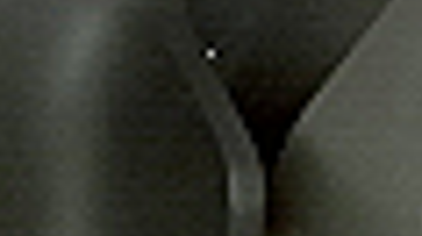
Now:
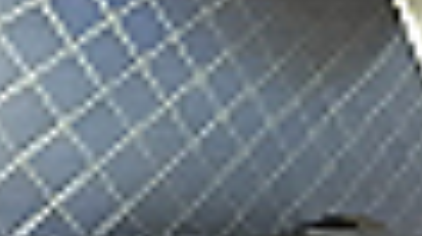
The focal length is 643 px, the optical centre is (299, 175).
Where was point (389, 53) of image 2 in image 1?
out of view
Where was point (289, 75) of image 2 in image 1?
out of view
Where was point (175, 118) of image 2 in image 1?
out of view
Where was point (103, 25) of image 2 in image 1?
out of view
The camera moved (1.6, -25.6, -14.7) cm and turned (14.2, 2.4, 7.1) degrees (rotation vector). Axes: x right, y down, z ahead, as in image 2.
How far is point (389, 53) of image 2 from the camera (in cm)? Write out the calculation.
Match in image 1: out of view, so can't triangulate
Depth: about 89.7 cm
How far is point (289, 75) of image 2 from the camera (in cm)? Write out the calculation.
Match in image 1: out of view, so can't triangulate
Depth: about 76.6 cm
